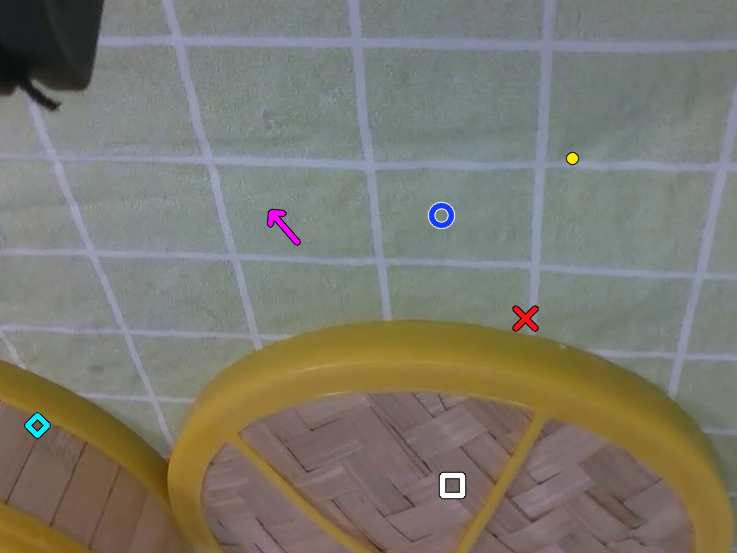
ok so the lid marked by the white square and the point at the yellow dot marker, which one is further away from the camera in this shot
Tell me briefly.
Looks like the lid marked by the white square.
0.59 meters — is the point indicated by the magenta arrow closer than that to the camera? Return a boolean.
true
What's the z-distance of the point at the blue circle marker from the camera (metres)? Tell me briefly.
About 0.278 meters from the camera.
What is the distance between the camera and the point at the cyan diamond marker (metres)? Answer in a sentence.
I'd say 0.360 meters.
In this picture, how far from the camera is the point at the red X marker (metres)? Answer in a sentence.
It's roughly 0.304 meters from the lens.
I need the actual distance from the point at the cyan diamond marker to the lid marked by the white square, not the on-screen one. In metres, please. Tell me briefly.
About 0.159 meters.
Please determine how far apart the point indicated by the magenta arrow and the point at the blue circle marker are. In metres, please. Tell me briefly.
approx 0.053 meters
